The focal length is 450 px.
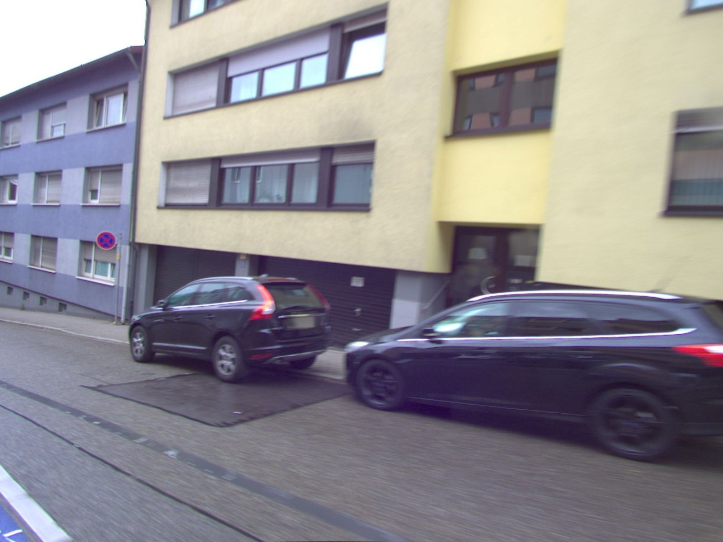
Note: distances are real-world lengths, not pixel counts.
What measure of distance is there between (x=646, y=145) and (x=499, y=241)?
312cm

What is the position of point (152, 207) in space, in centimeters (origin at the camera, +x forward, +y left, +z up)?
(1403, 668, 199)

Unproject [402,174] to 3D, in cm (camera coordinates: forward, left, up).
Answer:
(892, -79, 184)

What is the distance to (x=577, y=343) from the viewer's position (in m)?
4.47

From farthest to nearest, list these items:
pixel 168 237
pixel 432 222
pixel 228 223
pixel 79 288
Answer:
pixel 79 288 → pixel 168 237 → pixel 228 223 → pixel 432 222

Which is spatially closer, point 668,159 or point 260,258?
point 668,159

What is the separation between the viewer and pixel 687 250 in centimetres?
646

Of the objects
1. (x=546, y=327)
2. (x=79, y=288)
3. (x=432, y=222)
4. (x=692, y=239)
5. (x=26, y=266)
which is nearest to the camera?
(x=546, y=327)

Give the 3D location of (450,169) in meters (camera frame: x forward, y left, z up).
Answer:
(8.77, -1.69, 1.89)

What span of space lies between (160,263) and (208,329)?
8.80 m

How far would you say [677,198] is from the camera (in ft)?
22.0

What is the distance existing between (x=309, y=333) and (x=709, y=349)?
4893 mm

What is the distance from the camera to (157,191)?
1392 cm

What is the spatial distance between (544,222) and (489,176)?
134cm

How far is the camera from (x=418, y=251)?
28.7ft

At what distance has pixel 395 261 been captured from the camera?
898 cm

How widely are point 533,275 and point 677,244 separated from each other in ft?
8.80

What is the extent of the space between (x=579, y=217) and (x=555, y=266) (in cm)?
81

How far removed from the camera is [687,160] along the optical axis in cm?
698

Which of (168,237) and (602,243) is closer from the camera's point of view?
(602,243)

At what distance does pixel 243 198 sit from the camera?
12452 mm

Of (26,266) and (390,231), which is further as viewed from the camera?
(26,266)

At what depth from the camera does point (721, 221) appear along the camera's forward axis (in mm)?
6229
